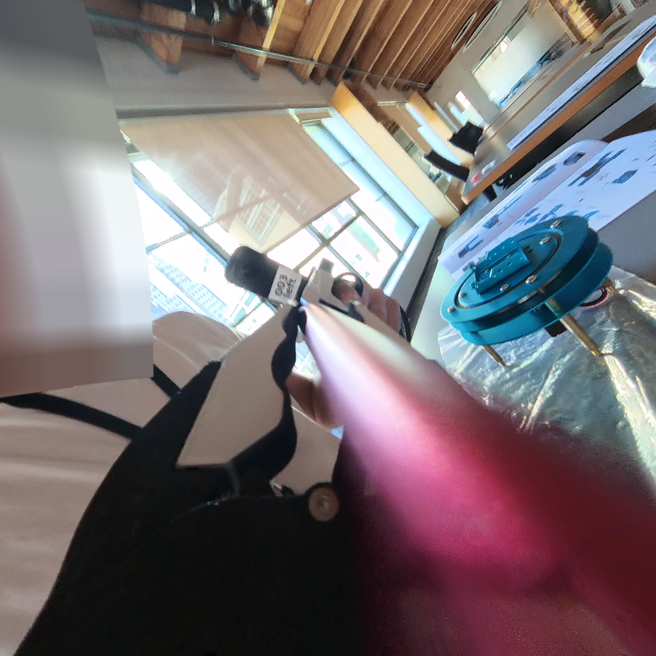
The Euclidean distance from the spot at [361, 332] to the screwdriver near [408, 443] measures 1.6 in.
The camera is separated from the teal round assembly near [525, 280] by 7.8 in.
The estimated distance from the teal round assembly near [525, 280] to the spot at [573, 38] is 297.4 in.
From the viewpoint of this photo, the spot at [573, 38] is 179.5 in away.
The spot at [361, 332] lies at roughly 3.8 in from the camera.
Out of the spot at [233, 4] and the screwdriver near [408, 443], the one further from the camera is the spot at [233, 4].
